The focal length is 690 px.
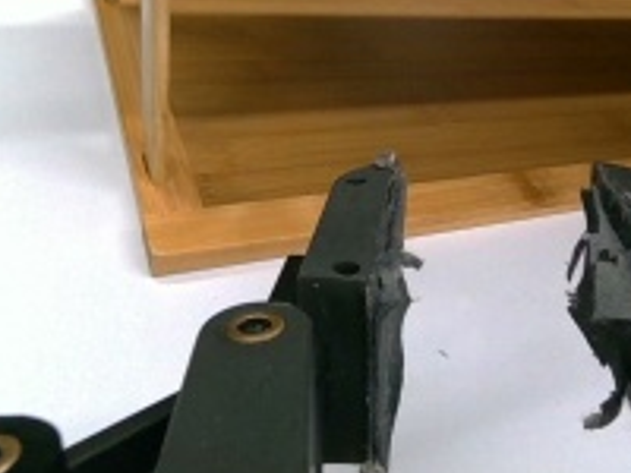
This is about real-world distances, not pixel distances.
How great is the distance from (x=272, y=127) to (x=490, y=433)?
6.15 inches

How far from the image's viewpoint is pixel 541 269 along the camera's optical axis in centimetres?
26.0

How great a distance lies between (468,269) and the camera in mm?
256

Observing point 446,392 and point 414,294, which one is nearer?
point 446,392

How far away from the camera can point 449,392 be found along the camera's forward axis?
8.50 inches

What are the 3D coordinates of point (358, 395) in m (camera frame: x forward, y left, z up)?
(0.079, -0.005, -0.018)

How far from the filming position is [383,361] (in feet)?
0.261

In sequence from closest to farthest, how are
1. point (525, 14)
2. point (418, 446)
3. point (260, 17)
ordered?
point (418, 446) < point (260, 17) < point (525, 14)

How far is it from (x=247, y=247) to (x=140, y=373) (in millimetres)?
54

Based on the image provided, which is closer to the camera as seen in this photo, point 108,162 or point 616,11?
point 108,162

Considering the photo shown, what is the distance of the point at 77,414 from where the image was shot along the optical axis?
200 mm

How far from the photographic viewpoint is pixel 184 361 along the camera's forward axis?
0.215 meters

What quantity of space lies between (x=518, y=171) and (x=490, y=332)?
94 mm

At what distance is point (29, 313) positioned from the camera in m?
0.222

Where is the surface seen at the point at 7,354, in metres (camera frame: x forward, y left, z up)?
(0.212, 0.084, -0.032)

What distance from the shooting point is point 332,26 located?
0.371 meters

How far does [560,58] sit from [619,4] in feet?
0.419

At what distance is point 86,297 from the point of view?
229 millimetres

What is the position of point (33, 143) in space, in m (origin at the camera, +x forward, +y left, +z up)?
(0.280, 0.105, 0.036)

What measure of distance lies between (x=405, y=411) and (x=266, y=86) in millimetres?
171

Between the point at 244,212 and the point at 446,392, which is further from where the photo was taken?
the point at 244,212

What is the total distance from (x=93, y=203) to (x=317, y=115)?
0.332 ft

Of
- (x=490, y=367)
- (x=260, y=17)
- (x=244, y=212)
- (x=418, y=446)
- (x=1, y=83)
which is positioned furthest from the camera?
(x=260, y=17)
